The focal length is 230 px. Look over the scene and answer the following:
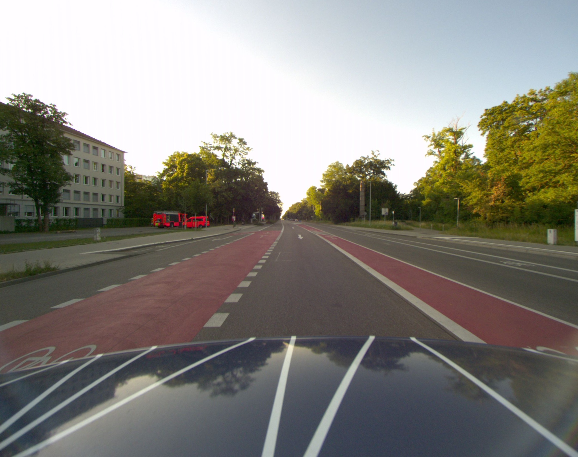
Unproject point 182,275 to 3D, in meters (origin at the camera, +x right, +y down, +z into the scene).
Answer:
(-3.30, 1.45, 7.37)

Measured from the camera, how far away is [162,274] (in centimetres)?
750

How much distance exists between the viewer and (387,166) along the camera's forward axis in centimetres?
6732

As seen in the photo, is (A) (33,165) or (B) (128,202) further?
(B) (128,202)

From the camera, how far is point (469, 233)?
70.9 ft

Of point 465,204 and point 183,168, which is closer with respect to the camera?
point 465,204

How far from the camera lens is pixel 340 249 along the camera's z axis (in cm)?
1239

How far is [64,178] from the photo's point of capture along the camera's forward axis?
29.6 meters

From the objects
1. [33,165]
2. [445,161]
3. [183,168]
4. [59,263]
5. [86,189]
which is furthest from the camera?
[183,168]

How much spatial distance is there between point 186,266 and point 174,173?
2513 inches

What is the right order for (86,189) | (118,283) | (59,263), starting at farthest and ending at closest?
1. (86,189)
2. (59,263)
3. (118,283)

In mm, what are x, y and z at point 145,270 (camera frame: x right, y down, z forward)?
(-5062, 1466, 8398)

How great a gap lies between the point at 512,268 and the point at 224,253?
11.5 meters

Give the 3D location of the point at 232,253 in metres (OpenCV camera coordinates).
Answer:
(-2.75, 1.23, 11.56)

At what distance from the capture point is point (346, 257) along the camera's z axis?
9735mm

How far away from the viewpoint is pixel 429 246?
14.4 meters

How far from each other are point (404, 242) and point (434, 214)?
36407mm

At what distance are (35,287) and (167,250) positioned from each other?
7.26m

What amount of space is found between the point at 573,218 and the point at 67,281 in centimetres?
2445

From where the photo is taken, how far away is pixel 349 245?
47.0ft

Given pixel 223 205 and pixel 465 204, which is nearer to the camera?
pixel 465 204

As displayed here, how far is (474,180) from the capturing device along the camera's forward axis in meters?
28.0

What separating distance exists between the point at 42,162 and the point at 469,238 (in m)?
45.4
